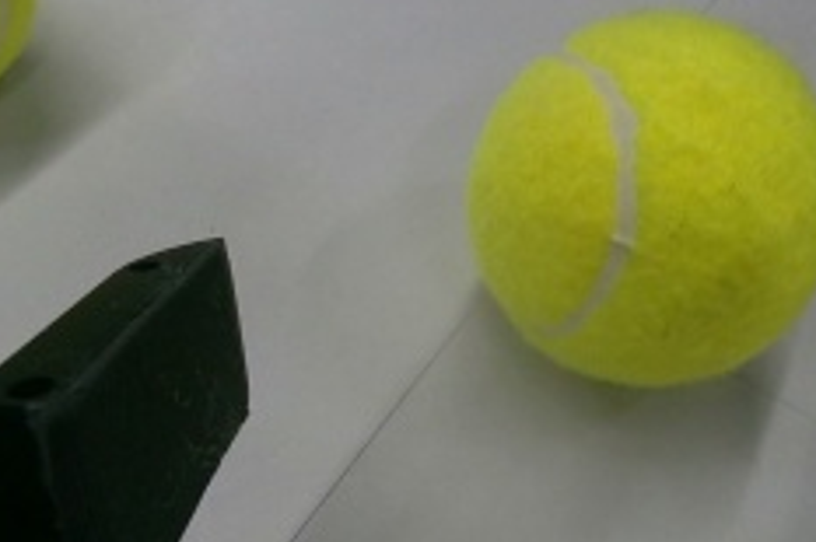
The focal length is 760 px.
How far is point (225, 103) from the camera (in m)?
0.182
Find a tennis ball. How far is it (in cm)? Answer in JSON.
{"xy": [653, 197], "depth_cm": 11.1}
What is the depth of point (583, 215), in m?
0.114
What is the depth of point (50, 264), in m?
0.151
